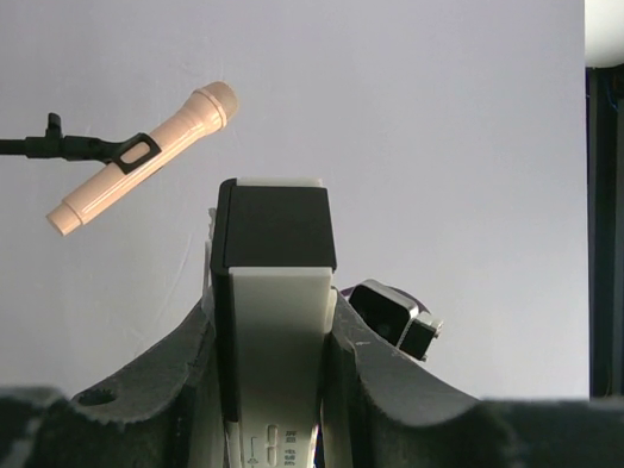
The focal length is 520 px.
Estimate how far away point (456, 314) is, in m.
0.821
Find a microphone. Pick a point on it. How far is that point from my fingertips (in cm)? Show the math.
Where the fingertips would meet: at (274, 300), depth ≈ 14.9 cm
Microphone: at (205, 113), depth ≈ 54.0 cm
Forward = object depth - fingertip depth = 54.0 - 14.9 = 39.1 cm
Right of the fingertips ≈ -7.8 cm
Down from the fingertips ≈ -14.4 cm
Distance = √(forward² + right² + down²) = √(39.1² + (-7.8)² + (-14.4)²) = 42.4 cm
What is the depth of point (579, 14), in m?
0.841
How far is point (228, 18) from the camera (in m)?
0.742
